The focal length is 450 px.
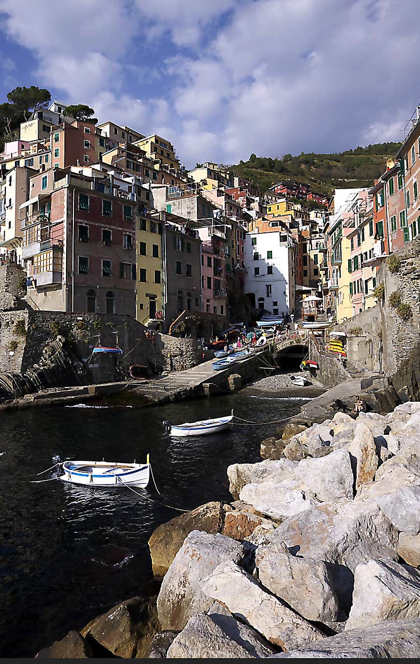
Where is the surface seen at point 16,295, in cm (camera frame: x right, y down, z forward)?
(-2377, -450, 5422)

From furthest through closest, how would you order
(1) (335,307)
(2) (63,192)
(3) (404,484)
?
(1) (335,307) > (2) (63,192) > (3) (404,484)

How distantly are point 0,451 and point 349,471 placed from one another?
71.1 ft

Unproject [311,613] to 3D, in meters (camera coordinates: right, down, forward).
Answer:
(1.81, 5.04, 8.11)

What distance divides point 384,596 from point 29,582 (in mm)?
10111

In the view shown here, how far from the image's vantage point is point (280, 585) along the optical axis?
8.47 meters

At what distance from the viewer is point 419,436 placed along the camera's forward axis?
52.3ft

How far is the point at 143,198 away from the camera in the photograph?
70.6 m

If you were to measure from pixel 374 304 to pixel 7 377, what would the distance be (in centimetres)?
3981

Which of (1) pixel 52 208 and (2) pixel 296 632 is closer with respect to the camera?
(2) pixel 296 632

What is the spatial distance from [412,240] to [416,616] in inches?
1235

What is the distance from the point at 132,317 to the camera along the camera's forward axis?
55.1m

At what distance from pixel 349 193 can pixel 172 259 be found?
32585 mm

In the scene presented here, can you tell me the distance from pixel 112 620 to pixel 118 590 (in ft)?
10.5

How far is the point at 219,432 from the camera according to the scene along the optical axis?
31.1m

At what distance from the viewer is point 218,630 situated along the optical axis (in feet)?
23.4

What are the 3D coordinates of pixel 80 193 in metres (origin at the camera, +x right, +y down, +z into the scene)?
(-15.00, -16.02, 51.06)

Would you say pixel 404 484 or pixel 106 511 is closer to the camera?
pixel 404 484

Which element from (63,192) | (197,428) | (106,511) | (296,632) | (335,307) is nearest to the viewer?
(296,632)

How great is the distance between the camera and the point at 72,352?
46913 millimetres

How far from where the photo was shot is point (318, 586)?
8201 millimetres

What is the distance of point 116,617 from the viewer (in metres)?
9.43

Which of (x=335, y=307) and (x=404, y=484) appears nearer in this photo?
(x=404, y=484)
